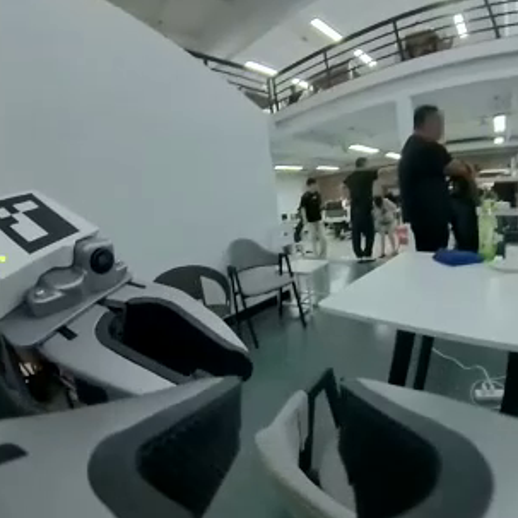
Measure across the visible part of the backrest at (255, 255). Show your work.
Physical size ≈ 42.5 cm
Endpoints: (229, 255), (279, 255)
Size in pixels = 279 - 229 = 50 px
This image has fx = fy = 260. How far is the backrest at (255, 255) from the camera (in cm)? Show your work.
Distance = focal length * physical size / size in pixels = 260 * 42.5 / 50 = 221.0 cm
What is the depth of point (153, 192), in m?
1.641
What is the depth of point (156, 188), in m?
1.657
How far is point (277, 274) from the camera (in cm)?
221.6
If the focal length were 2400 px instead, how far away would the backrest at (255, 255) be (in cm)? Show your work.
Distance = focal length * physical size / size in pixels = 2400 * 42.5 / 50 = 2040.0 cm
